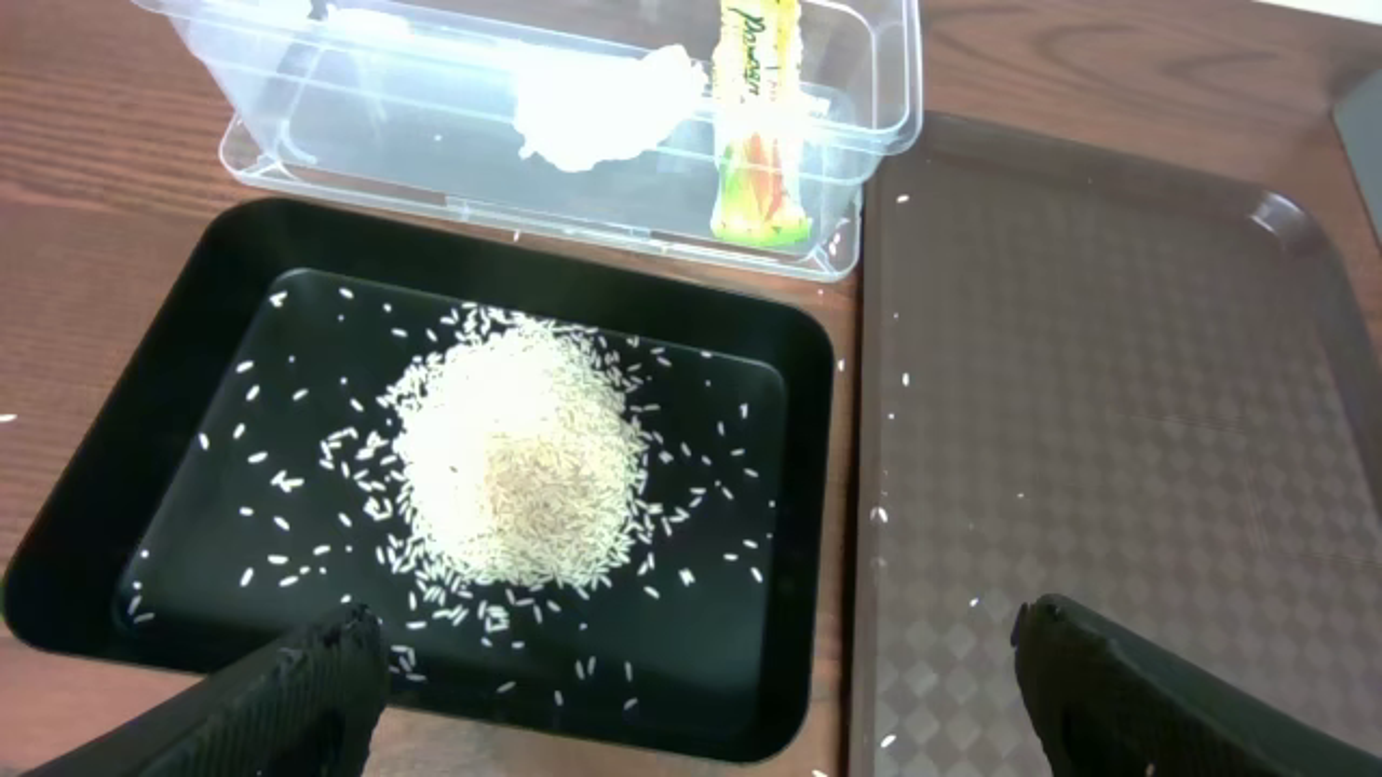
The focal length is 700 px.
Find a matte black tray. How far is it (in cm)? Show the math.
Position in the image: (141, 525)
Edges: (103, 414), (819, 531)
Apparent size = √((819 − 103)² + (531 − 414)²) = 725 px
Real size ≈ 27.4 cm
Distance from the camera = focal length × real size ÷ apparent size = 700 × 27.4 ÷ 725 = 26.5 cm
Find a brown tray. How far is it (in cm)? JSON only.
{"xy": [1119, 413], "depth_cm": 36.5}
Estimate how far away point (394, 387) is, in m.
0.311
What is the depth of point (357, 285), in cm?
32.9
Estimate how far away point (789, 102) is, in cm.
34.8
